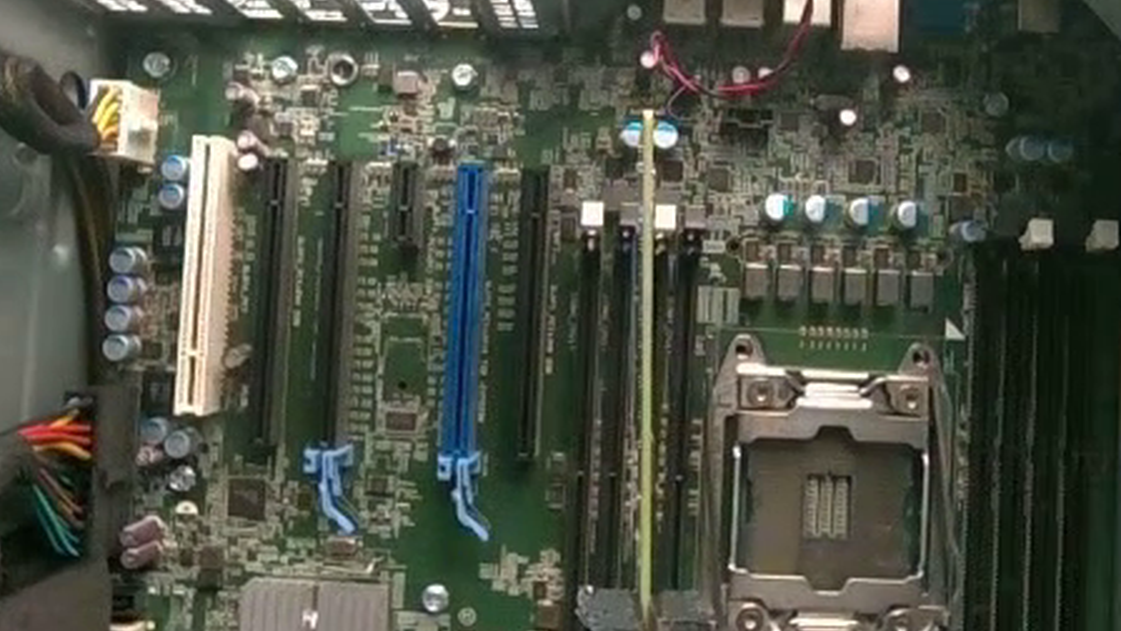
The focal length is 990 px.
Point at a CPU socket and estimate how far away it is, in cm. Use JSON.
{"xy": [824, 461], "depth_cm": 30.5}
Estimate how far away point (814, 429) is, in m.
0.301
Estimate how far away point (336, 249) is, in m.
0.308
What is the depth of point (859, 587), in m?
0.302
